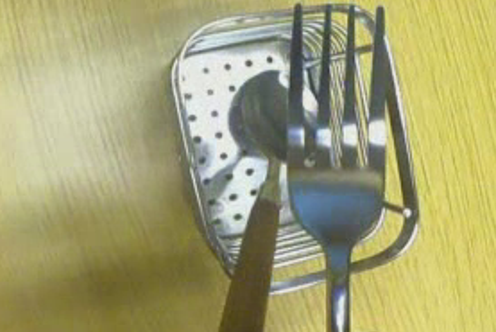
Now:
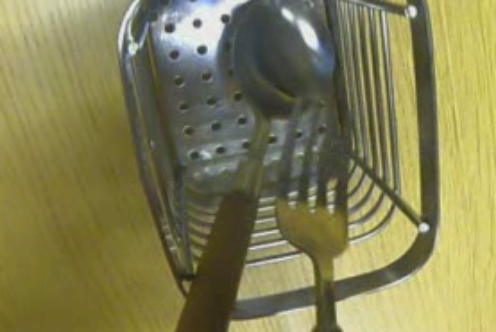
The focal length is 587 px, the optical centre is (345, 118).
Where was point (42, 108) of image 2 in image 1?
[80, 166]
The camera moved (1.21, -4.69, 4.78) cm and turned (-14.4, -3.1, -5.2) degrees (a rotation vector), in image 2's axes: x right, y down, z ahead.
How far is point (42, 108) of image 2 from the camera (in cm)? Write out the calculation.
Match in image 1: (80, 166)
Lens distortion: too large to triangulate
Estimated depth ≈ 22.0 cm
